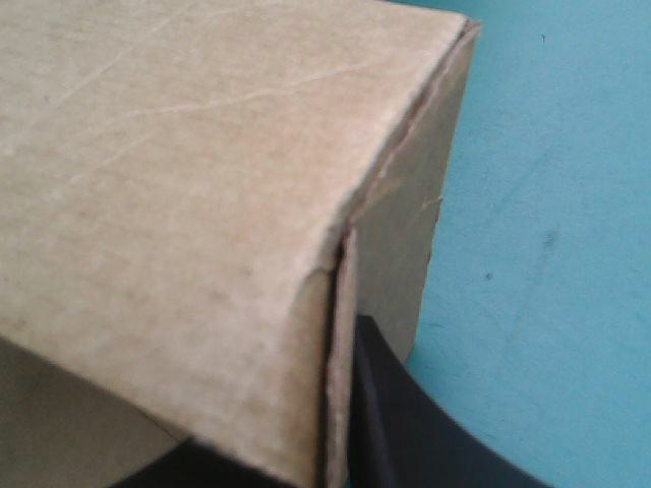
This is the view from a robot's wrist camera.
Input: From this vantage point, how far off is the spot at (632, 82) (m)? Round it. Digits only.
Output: 0.30
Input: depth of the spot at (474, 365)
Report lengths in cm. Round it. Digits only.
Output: 24
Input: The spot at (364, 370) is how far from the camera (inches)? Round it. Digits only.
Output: 4
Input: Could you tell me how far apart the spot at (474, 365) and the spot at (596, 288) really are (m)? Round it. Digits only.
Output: 0.07
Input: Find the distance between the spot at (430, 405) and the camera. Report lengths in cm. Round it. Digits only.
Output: 8
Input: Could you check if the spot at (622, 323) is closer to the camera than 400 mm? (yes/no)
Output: Yes
